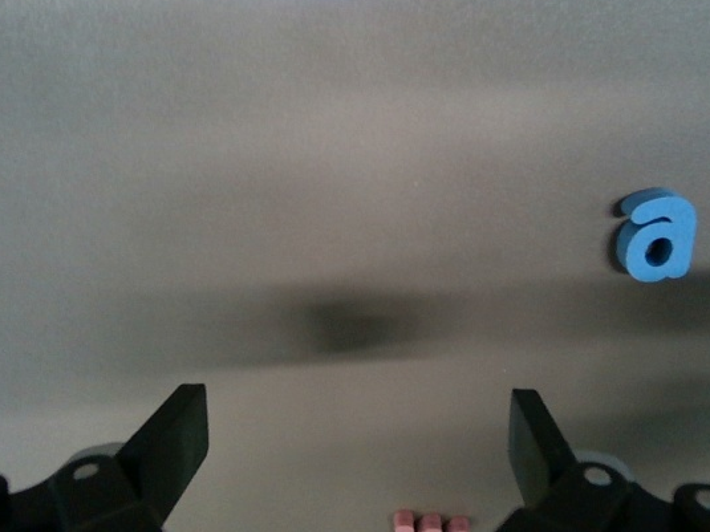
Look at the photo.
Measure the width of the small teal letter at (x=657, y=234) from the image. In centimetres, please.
Around 2.5 cm, I'd say.
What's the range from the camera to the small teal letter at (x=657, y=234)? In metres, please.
The depth is 0.175 m.
